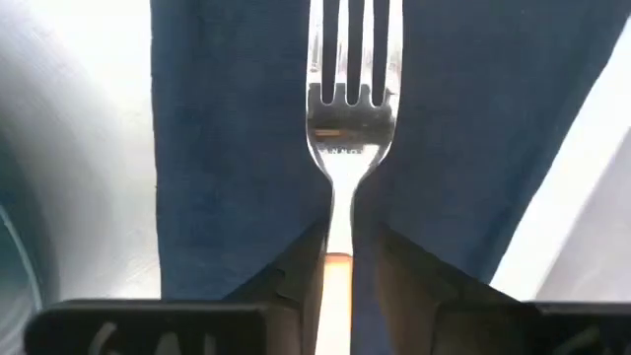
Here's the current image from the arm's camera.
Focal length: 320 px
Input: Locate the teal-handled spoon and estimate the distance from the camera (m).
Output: I don't see any teal-handled spoon in this image.
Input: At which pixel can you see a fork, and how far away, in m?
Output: (352, 120), 0.095 m
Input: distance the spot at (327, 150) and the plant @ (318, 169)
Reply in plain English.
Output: There isn't a plant in this view.
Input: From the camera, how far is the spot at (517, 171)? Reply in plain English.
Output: About 0.104 m from the camera.
